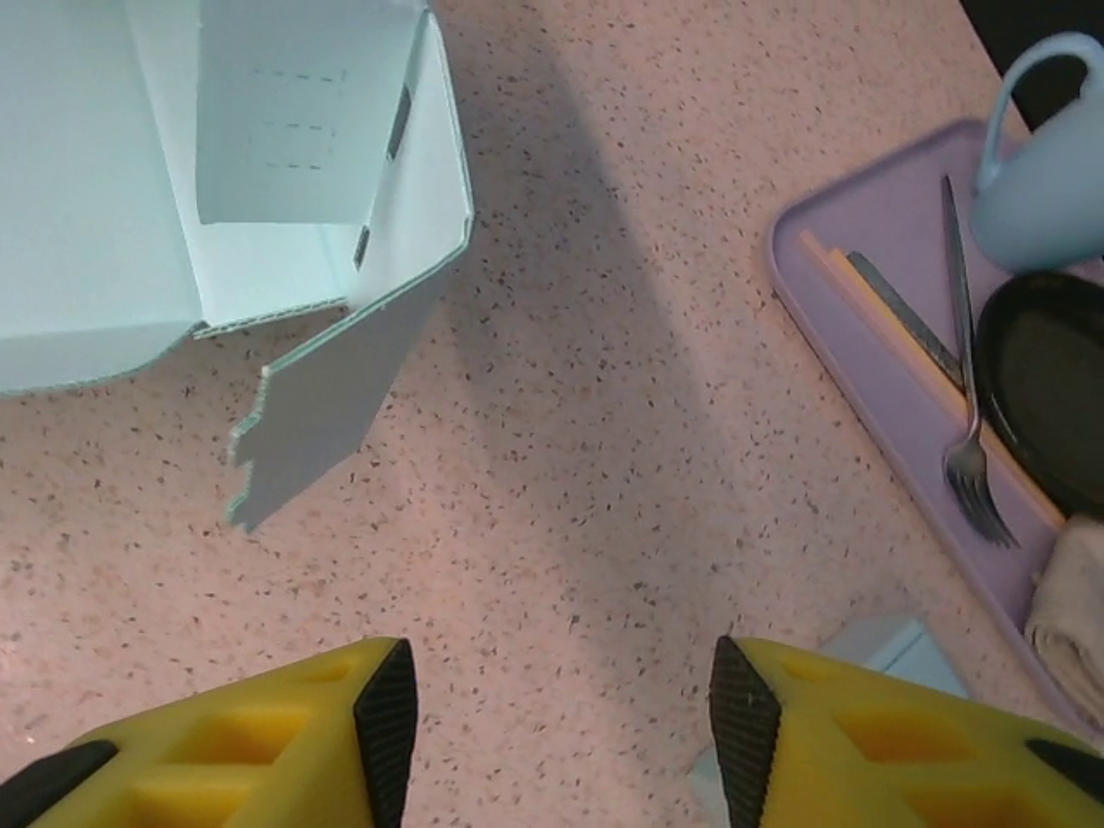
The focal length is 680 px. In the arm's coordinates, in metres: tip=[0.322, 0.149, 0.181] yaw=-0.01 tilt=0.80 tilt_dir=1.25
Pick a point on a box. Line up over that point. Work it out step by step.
Box: at (209, 173)
Spot straight below the gripper: (420, 644)
Error right in the picture ≈ -0.064 m
Error up in the picture ≈ 0.094 m
Picture right, in the arm's axes = (cos(yaw), sin(yaw)) = (cos(-0.01), sin(-0.01)) = (1.000, -0.010)
Picture up, in the arm's axes = (-sin(yaw), cos(yaw)) = (0.010, 1.000)
Move = error right · picture right + error up · picture up = -0.064 · (1.000, -0.010) + 0.094 · (0.010, 1.000) = (-0.063, 0.095) m
Goal = tip + move = (0.322, 0.149) + (-0.063, 0.095) = (0.259, 0.244) m
Length of the move = √((-0.063)² + 0.095²) = 0.114 m
Lined up already (within 0.02 m)? 0.114 ≥ 0.02, so no
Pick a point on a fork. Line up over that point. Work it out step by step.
Fork: at (968, 463)
Spot straight below the gripper: (420, 644)
Error right in the picture ≈ 0.269 m
Error up in the picture ≈ 0.084 m
Picture right, in the arm's axes = (cos(yaw), sin(yaw)) = (cos(-0.01), sin(-0.01)) = (1.000, -0.010)
Picture up, in the arm's axes = (-sin(yaw), cos(yaw)) = (0.010, 1.000)
Move = error right · picture right + error up · picture up = 0.269 · (1.000, -0.010) + 0.084 · (0.010, 1.000) = (0.270, 0.081) m
Goal = tip + move = (0.322, 0.149) + (0.270, 0.081) = (0.592, 0.230) m
Length of the move = √(0.270² + 0.081²) = 0.282 m
Lined up already (within 0.02 m)? 0.282 ≥ 0.02, so no
